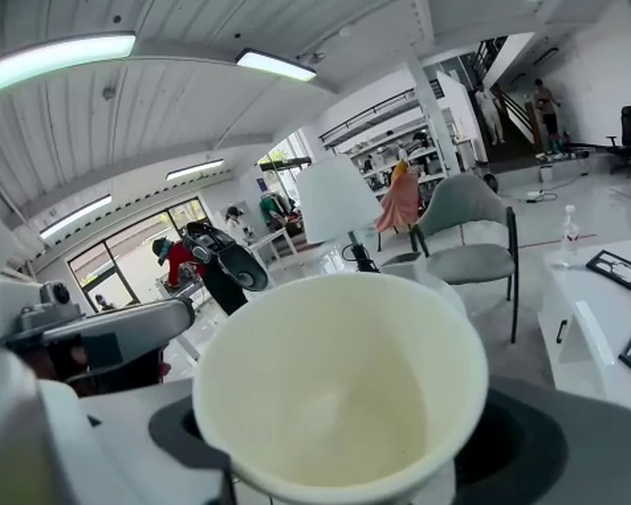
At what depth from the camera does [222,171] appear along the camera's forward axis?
4.954 meters

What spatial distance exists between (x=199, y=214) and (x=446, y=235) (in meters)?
5.351

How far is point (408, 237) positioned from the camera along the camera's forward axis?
8.360 feet

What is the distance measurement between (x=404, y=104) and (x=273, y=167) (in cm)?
354.1

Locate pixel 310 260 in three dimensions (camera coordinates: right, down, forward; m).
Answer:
(-0.086, 0.143, 3.667)

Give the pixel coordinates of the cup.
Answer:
[342,386]

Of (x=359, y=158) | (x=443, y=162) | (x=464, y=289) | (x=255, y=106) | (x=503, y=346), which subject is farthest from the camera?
(x=359, y=158)

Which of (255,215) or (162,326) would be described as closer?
(162,326)

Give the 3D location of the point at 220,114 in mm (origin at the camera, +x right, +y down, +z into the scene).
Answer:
(-1495, -2130, 2724)

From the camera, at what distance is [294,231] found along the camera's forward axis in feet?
16.677

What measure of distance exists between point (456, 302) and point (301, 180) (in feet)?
1.423

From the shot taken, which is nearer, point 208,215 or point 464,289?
point 464,289

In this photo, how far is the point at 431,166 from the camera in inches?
111.76

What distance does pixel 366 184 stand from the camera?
456mm

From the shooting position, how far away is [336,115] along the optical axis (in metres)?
4.627

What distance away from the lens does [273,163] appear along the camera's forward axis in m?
5.098

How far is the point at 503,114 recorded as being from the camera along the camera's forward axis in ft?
9.374

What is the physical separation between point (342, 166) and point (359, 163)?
3.578m
